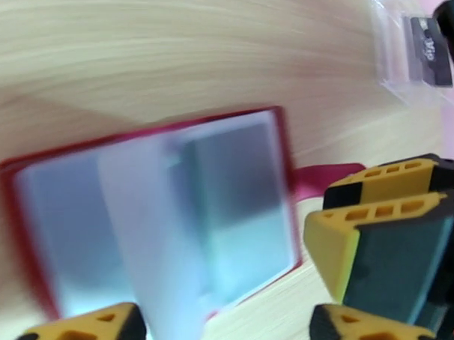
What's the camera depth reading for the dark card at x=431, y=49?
About 10.8 inches from the camera.
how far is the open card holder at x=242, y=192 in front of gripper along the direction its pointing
3.0 inches more.
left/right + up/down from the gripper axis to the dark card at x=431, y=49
Move 9.2 inches right and 2.9 inches up.
